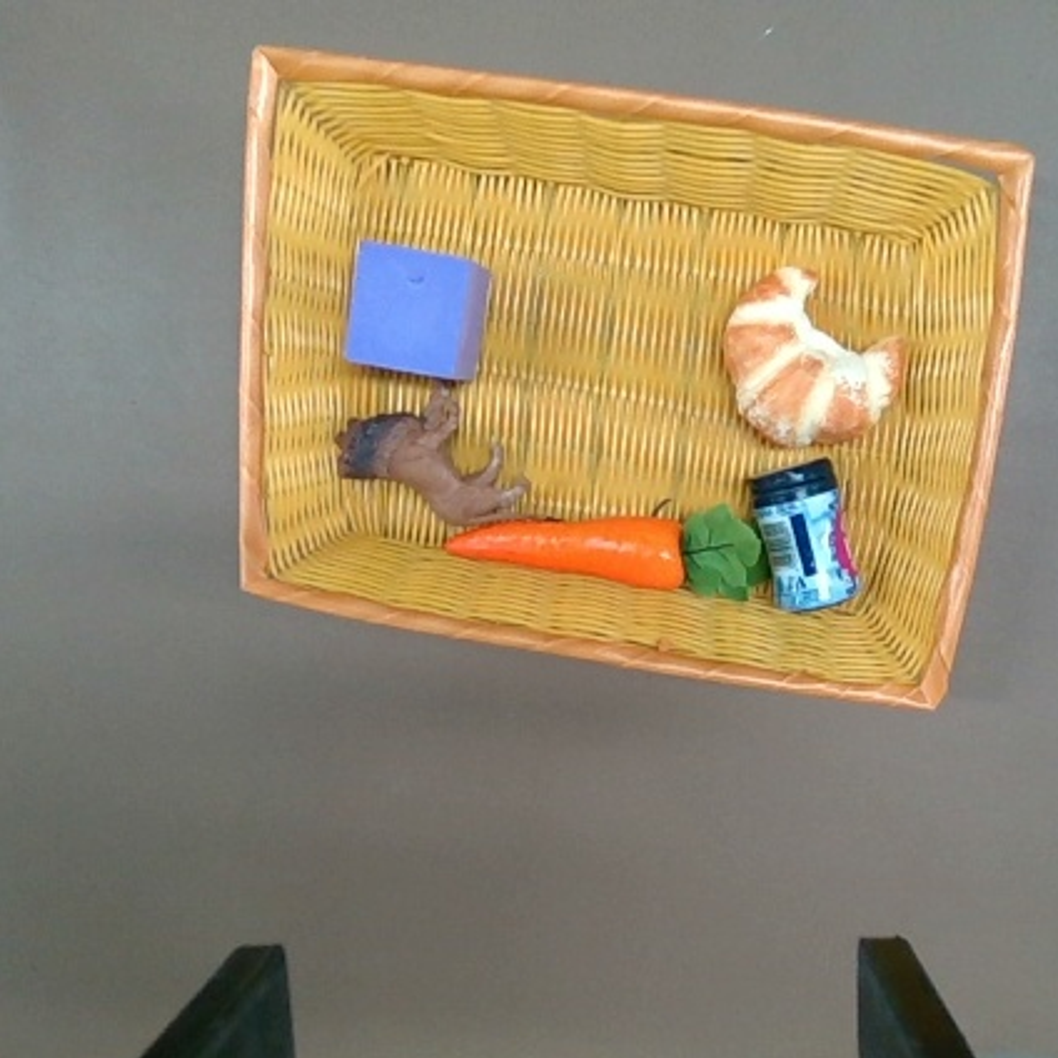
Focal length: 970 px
Determine the bigger item in real life: the cube @ [417, 305] or the yellow basket @ [622, 213].
Answer: the yellow basket
Toward which side of the frame must the yellow basket @ [622, 213] be moved to get to the cube @ [417, 305]? Say left or right.
Answer: left
What is the camera-frame offset (left/right, up/down, forward/back) of the yellow basket @ [622, 213] relative to the toy croissant @ [812, 393]?
Answer: 4.0 inches to the left, 4.3 inches up, 1.2 inches forward
